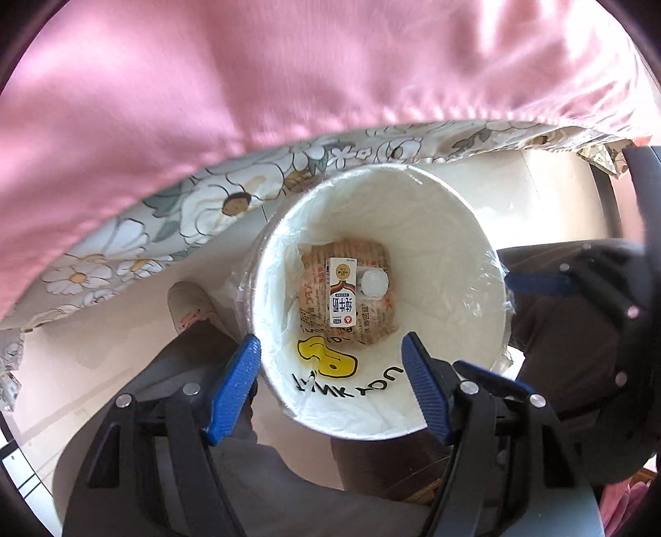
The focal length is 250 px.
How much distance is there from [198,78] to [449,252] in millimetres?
287

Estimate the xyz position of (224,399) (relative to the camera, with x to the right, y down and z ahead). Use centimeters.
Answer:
(-3.7, 4.3, 7.3)

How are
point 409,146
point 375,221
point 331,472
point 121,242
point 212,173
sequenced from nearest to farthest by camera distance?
point 121,242 → point 212,173 → point 409,146 → point 375,221 → point 331,472

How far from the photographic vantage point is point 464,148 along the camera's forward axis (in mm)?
203

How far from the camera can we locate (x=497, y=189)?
56.2cm

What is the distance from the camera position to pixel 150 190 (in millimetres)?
74

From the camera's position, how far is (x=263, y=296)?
0.192m

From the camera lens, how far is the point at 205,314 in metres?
0.397

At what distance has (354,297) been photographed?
0.448 m

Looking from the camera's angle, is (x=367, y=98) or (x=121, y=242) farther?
(x=121, y=242)

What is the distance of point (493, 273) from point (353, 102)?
21.7 cm

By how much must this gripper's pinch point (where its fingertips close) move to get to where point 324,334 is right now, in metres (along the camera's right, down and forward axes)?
(-0.015, 0.067, 0.286)

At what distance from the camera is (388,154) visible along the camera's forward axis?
205 mm

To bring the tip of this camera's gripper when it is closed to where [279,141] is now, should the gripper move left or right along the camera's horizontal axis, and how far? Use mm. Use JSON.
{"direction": "left", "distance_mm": 20}

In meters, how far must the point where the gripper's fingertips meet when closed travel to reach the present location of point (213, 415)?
0.077

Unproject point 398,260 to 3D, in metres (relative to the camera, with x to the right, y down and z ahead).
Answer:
(0.113, -0.024, 0.431)

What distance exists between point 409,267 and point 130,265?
372 mm

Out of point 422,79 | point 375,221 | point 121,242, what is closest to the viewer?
point 422,79

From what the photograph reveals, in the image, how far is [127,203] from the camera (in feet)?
0.236

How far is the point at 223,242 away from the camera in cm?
45.1

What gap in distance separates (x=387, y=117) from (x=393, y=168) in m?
0.116

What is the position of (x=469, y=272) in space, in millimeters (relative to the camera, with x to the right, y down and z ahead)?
(148, -2, 248)

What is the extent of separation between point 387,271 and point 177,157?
0.440 meters

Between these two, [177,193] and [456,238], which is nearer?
[177,193]

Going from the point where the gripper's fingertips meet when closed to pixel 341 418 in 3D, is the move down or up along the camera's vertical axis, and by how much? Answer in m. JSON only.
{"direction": "down", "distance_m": 0.109}

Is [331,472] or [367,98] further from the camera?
[331,472]

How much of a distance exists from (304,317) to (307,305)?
0.020m
